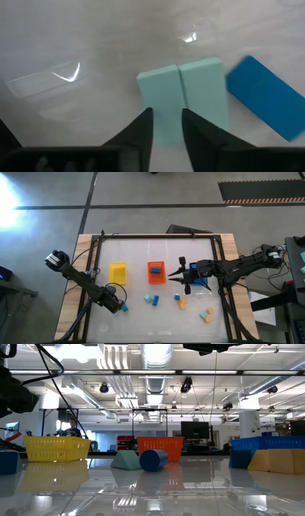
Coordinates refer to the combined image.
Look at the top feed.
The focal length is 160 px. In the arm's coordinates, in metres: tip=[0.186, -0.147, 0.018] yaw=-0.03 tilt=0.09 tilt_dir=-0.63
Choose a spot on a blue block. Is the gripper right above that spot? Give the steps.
Blue block: at (262, 103)
Going straight down, the gripper lands at: (166, 107)
Error right in the picture ~ 0.084 m
Error up in the picture ~ -0.004 m
Picture right, in the arm's axes = (cos(yaw), sin(yaw)) = (cos(-0.03), sin(-0.03)) = (1.000, -0.030)
Picture up, in the arm's axes = (-sin(yaw), cos(yaw)) = (0.030, 1.000)
Move = error right * picture right + error up * picture up = 0.084 * (1.000, -0.030) + (-0.004) * (0.030, 1.000) = (0.084, -0.007) m
Target = tip + move = (0.186, -0.147) + (0.084, -0.007) = (0.270, -0.154) m
Distance to move = sqrt(0.084**2 + (-0.007)**2) = 0.084 m
Lined up (within 0.02 m)? 0.084 >= 0.02, so no
